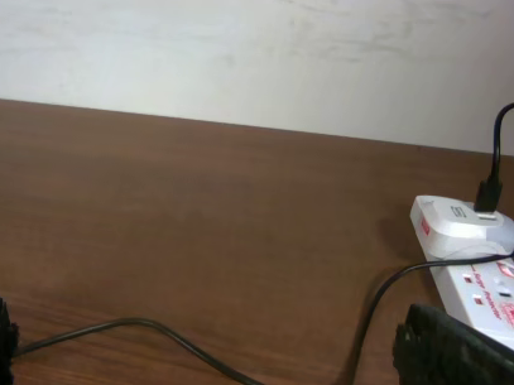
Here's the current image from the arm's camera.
Operator: The white adapter at (489, 298) is on the left or the right of the end effector? Tell me briefly.
Robot: Should be right.
Operator: 0.08m forward along the gripper axis — would that still leave it short of the white adapter at (489, 298)?
Robot: yes
